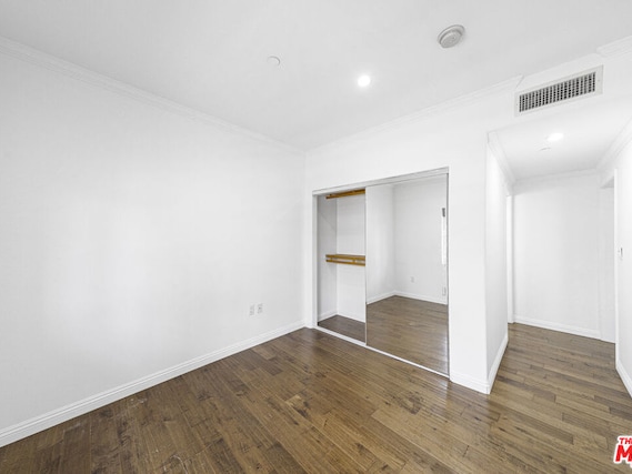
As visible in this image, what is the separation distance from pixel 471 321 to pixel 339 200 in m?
2.45

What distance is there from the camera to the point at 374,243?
11.1ft

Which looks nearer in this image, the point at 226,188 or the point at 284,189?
the point at 226,188

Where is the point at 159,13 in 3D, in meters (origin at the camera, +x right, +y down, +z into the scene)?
(-0.96, -1.37, 1.51)

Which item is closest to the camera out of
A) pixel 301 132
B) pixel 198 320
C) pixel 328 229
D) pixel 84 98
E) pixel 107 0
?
pixel 107 0

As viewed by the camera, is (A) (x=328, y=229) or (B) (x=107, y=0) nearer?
(B) (x=107, y=0)

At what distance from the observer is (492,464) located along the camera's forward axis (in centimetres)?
156

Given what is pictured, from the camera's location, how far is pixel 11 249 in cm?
171

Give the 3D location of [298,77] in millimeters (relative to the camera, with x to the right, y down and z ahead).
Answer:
(-155, -1364, 2122)

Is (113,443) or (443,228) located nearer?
(113,443)

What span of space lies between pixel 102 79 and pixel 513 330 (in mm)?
5720

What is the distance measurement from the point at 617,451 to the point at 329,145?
3.79m

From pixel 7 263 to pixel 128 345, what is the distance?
105 centimetres

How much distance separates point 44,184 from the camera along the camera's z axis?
1.84 m

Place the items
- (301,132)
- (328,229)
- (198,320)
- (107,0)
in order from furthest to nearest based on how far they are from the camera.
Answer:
1. (328,229)
2. (301,132)
3. (198,320)
4. (107,0)

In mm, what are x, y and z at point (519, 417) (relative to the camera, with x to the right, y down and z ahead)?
(1569, 1399, 1955)

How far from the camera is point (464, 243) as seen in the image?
2.37m

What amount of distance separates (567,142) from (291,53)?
2.75m

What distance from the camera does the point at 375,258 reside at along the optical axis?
3382 mm

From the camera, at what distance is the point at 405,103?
8.24 ft

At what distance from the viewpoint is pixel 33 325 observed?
5.85 feet

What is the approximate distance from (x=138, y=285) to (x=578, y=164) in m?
5.27

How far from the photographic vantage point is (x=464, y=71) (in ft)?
6.62
